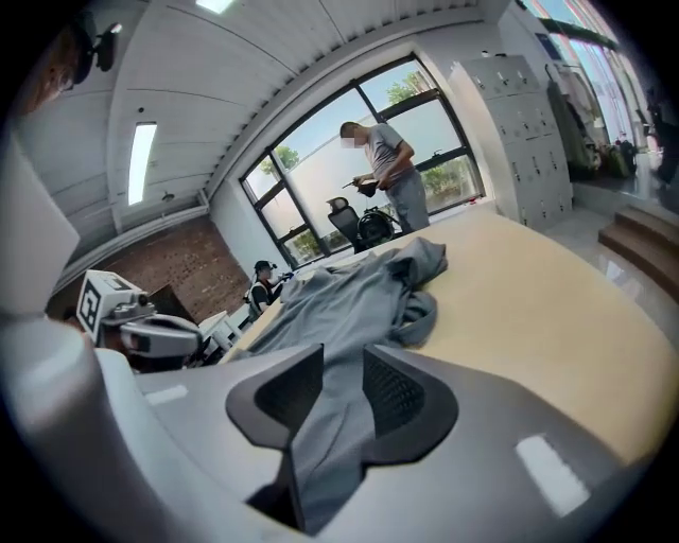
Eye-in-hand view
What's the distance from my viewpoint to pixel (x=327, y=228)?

Approx. 2.61 m

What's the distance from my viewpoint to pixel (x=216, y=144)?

Approx. 1.64 m

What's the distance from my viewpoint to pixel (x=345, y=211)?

Approx. 1.74 m

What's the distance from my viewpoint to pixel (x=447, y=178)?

Approx. 1.77 m

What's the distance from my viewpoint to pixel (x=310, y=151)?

Approx. 2.07 m

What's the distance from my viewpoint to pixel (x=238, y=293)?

Approx. 3.08 m

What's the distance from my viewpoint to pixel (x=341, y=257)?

Approx. 2.46 m

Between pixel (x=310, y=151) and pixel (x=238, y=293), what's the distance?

Approx. 3.10 m

